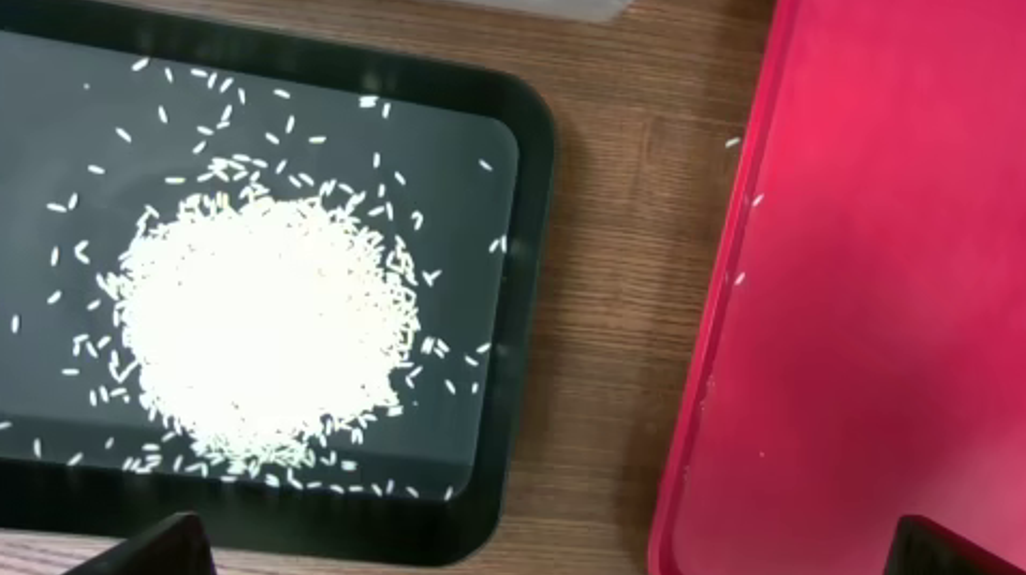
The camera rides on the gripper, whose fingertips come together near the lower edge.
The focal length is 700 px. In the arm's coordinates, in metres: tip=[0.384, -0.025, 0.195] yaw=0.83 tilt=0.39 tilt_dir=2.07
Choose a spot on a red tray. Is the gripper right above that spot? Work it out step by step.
Red tray: at (971, 320)
Going straight down, the gripper lands at: (490, 341)
Error right in the image ≈ 0.225 m
Error up in the image ≈ 0.007 m
Image right, in the arm's axes = (cos(yaw), sin(yaw)) = (cos(0.83), sin(0.83)) = (0.675, 0.738)
Image up, in the arm's axes = (-sin(yaw), cos(yaw)) = (-0.738, 0.675)
Move = error right · image right + error up · image up = 0.225 · (0.675, 0.738) + 0.007 · (-0.738, 0.675) = (0.147, 0.171) m
Target = tip + move = (0.384, -0.025) + (0.147, 0.171) = (0.531, 0.146) m
Distance to move = √(0.147² + 0.171²) = 0.225 m
Lined up (within 0.02 m)? 0.225 ≥ 0.02, so no
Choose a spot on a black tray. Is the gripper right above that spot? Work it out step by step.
Black tray: at (7, 89)
Going straight down, the gripper lands at: (490, 341)
Error right in the image ≈ -0.182 m
Error up in the image ≈ 0.098 m
Image right, in the arm's axes = (cos(yaw), sin(yaw)) = (cos(0.83), sin(0.83)) = (0.675, 0.738)
Image up, in the arm's axes = (-sin(yaw), cos(yaw)) = (-0.738, 0.675)
Move = error right · image right + error up · image up = -0.182 · (0.675, 0.738) + 0.098 · (-0.738, 0.675) = (-0.195, -0.068) m
Target = tip + move = (0.384, -0.025) + (-0.195, -0.068) = (0.189, -0.093) m
Distance to move = √((-0.195)² + (-0.068)²) = 0.207 m
Lined up (within 0.02 m)? 0.207 ≥ 0.02, so no
